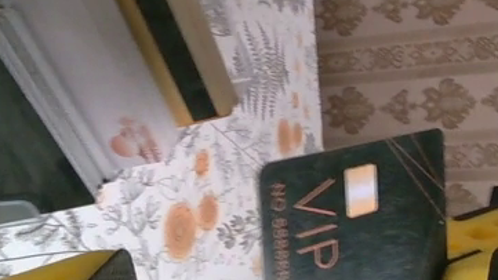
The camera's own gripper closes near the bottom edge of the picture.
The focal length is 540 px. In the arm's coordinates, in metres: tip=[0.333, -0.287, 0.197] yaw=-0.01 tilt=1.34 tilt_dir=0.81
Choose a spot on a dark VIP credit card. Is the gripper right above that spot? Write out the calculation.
Dark VIP credit card: pixel (359, 255)
Spot straight below the gripper: left of the picture
Gap right in the picture ≈ 0.033 m
Gap up in the picture ≈ 0.003 m
Picture right, in the arm's axes = (cos(yaw), sin(yaw)) = (cos(-0.01), sin(-0.01)) = (1.000, -0.010)
Picture up, in the arm's axes = (-sin(yaw), cos(yaw)) = (0.010, 1.000)
Move = gap right × picture right + gap up × picture up = 0.033 × (1.000, -0.010) + 0.003 × (0.010, 1.000) = (0.033, 0.003) m
Goal = tip + move = (0.333, -0.287) + (0.033, 0.003) = (0.366, -0.284) m
Length of the move = √(0.033² + 0.003²) = 0.033 m
Lined up (within 0.02 m)? 0.033 ≥ 0.02, so no
